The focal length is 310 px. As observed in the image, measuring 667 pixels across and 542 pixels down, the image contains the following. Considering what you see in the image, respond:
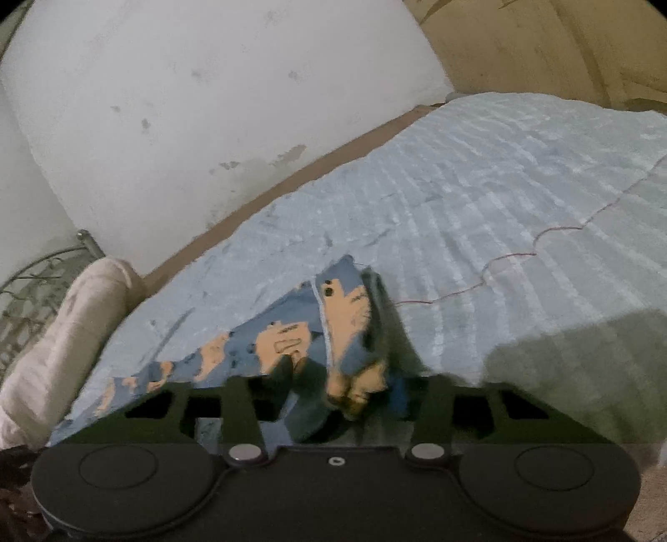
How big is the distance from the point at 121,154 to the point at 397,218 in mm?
1813

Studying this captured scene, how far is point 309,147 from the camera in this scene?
4.617ft

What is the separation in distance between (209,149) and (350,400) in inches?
63.60

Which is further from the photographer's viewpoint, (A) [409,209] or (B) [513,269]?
(A) [409,209]

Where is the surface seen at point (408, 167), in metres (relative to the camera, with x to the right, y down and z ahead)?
(0.094, -0.161, 0.386)

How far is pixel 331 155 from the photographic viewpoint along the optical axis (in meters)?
1.33

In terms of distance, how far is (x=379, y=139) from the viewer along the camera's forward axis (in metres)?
1.10

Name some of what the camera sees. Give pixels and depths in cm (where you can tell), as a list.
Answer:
- bedspread (480, 200): 22.9 cm
- pants (346, 317)

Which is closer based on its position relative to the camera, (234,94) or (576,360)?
(576,360)

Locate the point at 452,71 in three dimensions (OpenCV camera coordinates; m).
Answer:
(0.473, -0.897, 0.996)

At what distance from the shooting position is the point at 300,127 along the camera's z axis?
1.35 m

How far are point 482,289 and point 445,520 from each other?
5.74 inches

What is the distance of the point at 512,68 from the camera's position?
1.646 ft

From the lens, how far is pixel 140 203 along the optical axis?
151.5 centimetres

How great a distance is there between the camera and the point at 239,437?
0.06 meters

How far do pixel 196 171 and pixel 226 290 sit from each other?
4.378 ft

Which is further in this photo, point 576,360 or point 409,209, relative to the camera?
point 409,209

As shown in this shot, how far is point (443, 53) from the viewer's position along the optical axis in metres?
0.93
